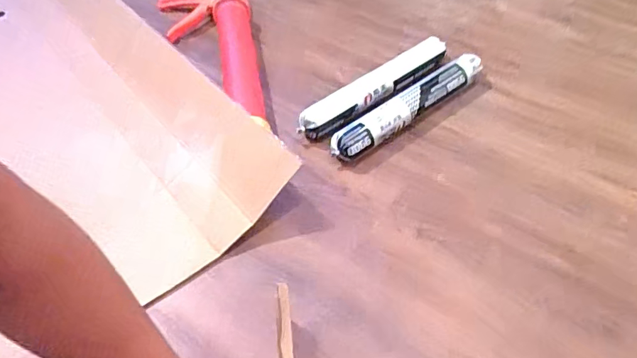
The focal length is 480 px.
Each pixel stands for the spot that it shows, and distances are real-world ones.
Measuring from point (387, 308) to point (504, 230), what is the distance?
177mm

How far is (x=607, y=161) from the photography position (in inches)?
25.57

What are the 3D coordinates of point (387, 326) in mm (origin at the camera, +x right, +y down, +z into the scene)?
(74, 160, 522)

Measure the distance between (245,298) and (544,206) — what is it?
1.264 feet

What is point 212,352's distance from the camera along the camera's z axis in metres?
0.510

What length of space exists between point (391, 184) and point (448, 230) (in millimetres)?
100

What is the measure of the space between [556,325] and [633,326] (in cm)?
8.2

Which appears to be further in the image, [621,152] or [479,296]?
[621,152]

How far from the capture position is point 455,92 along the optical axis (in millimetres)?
725

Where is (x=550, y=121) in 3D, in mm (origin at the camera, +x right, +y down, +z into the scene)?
(334, -83, 696)

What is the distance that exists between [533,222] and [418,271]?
0.526ft

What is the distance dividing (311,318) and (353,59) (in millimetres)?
482

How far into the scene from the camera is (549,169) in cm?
64.7

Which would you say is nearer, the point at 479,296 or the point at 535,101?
the point at 479,296

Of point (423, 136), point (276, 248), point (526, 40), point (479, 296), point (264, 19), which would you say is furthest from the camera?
point (264, 19)

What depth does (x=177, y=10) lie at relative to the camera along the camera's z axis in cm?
93.3

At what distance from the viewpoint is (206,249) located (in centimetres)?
59.1

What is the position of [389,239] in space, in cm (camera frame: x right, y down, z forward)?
(8.7, 7.4, 59.2)

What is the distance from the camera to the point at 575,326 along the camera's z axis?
1.681 feet

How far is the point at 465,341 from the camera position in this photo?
1.652ft

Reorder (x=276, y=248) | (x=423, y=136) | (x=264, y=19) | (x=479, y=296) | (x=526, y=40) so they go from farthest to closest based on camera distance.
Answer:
(x=264, y=19)
(x=526, y=40)
(x=423, y=136)
(x=276, y=248)
(x=479, y=296)

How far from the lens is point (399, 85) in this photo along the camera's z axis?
0.733m

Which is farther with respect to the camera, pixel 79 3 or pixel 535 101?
pixel 79 3
